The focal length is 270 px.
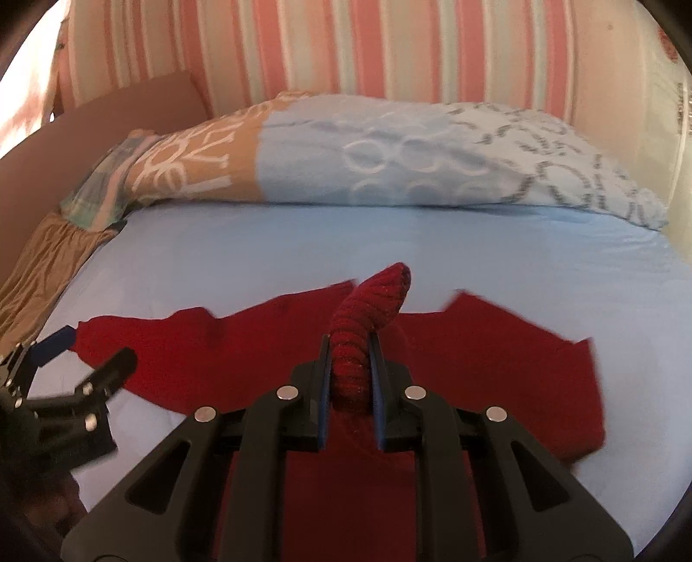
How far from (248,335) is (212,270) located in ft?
0.585

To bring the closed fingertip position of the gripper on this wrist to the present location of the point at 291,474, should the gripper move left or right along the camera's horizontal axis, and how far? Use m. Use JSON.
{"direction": "left", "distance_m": 0.050}

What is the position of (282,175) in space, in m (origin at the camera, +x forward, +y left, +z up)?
(0.514, 0.133, 0.208)

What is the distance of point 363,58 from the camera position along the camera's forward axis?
3.361 ft

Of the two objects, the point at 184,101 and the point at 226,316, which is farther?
the point at 184,101

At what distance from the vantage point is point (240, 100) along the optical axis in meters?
1.254

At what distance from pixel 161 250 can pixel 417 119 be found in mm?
673

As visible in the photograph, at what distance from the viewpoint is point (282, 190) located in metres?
0.532

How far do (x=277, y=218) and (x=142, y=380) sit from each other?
0.390 meters

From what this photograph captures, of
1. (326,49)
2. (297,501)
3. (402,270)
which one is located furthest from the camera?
(326,49)

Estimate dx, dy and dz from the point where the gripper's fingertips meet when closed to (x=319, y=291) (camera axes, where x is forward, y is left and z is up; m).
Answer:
(0.215, 0.036, 0.018)

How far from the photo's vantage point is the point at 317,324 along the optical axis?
307 millimetres

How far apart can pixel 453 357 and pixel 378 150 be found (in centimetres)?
40.1

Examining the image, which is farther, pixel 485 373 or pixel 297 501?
pixel 485 373

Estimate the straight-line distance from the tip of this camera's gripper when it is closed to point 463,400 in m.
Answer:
0.168

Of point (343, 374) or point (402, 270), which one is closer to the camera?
point (343, 374)

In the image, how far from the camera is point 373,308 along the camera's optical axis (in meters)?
0.113

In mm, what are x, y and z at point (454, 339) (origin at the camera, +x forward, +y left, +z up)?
(274, -119, -70)

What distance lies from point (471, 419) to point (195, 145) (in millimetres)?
765

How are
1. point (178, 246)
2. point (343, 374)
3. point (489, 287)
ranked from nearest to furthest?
point (343, 374), point (489, 287), point (178, 246)

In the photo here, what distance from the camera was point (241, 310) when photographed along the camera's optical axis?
347mm

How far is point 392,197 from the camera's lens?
1.634 ft

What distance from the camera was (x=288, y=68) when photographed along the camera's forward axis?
1.105 m

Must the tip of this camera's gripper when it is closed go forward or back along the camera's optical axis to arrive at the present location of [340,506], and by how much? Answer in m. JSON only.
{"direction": "forward", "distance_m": 0.034}

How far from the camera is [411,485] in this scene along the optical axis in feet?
0.556

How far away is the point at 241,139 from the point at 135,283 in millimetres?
400

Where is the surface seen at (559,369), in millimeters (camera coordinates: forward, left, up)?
(220, -245, -107)
